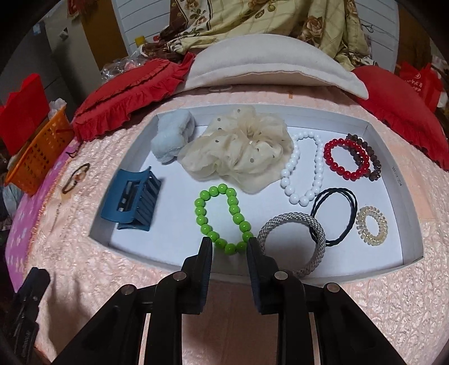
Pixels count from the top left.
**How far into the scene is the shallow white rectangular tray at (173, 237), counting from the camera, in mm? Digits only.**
156

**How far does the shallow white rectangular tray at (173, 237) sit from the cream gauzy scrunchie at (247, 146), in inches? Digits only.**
5

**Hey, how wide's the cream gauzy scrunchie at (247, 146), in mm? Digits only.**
102

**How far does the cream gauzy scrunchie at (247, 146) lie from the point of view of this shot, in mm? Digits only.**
170

